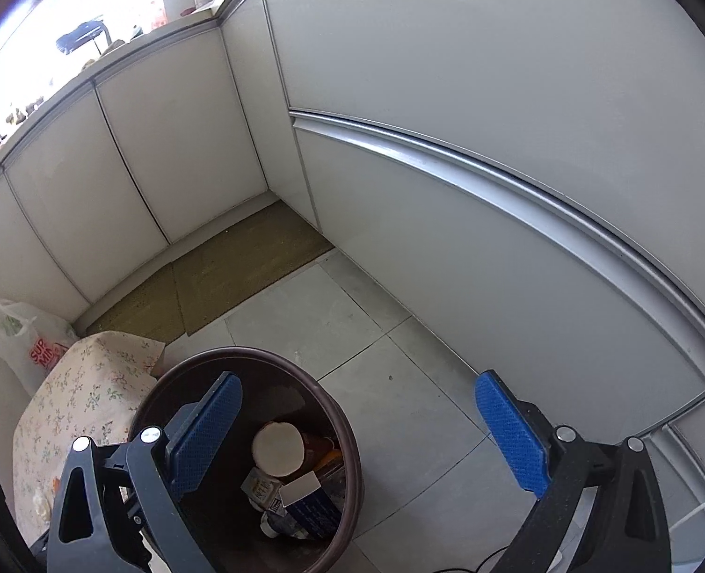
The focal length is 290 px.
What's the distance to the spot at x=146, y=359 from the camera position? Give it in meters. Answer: 0.523 meters
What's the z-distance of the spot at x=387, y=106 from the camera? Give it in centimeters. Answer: 28.1 centimeters
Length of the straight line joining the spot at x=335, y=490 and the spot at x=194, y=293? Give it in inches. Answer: 27.0 inches
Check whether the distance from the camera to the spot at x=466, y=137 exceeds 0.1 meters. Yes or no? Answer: Yes
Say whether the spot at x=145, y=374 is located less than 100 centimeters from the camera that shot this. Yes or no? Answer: Yes
